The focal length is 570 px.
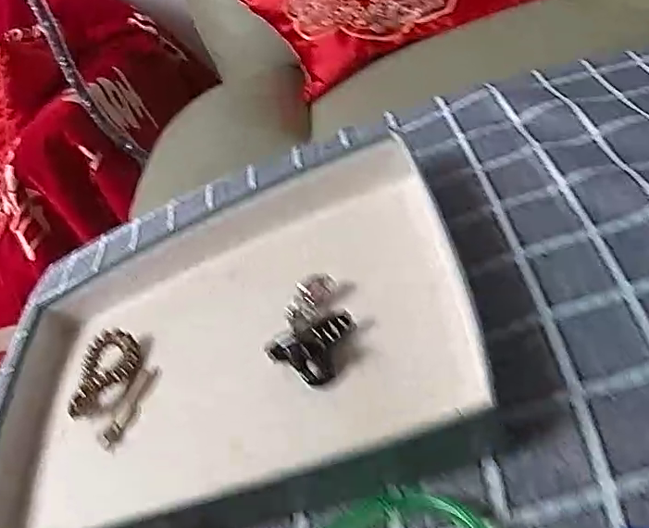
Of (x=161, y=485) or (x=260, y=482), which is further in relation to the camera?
(x=161, y=485)

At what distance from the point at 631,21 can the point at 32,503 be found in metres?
0.790

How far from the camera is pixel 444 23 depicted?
772 millimetres

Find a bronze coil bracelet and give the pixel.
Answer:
(106,370)

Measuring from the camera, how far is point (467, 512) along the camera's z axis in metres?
0.172

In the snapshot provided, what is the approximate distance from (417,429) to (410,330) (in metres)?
0.083

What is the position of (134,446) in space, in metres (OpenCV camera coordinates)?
(-0.101, 0.092, 0.277)

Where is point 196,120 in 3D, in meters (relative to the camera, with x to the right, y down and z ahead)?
(-0.187, -0.221, 0.824)

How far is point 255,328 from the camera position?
0.303m

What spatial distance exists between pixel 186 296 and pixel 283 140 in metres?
0.390

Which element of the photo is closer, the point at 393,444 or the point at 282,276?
the point at 393,444

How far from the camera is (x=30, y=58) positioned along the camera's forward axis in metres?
0.976

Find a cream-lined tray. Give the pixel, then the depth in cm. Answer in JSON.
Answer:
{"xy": [440, 229], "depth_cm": 25.6}

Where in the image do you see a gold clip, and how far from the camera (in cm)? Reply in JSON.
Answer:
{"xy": [126, 412], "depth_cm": 30.0}

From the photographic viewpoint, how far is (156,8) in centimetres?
149.0

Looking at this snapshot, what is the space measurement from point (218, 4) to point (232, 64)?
0.137 m

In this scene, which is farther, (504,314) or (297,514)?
(504,314)

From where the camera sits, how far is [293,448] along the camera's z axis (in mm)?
233

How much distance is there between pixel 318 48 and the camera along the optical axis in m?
0.842

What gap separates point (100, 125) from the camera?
881 millimetres
